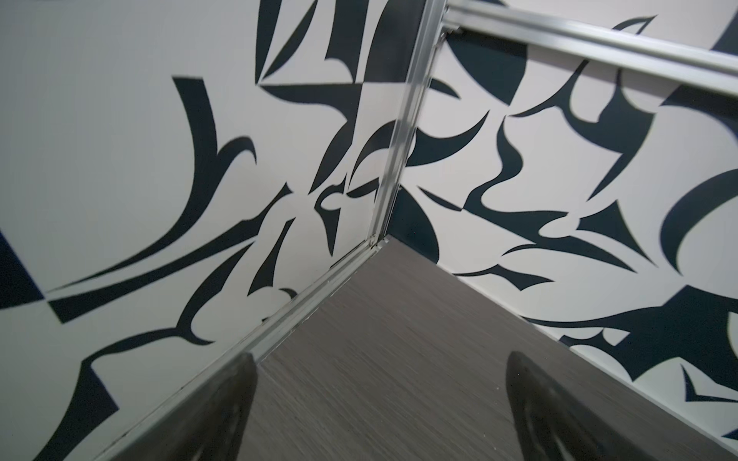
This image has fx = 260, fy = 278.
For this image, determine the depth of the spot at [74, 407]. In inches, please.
9.0 inches

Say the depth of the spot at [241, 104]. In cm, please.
23.8 centimetres

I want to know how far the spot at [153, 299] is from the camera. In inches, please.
9.7 inches

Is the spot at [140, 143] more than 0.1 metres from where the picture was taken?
Yes

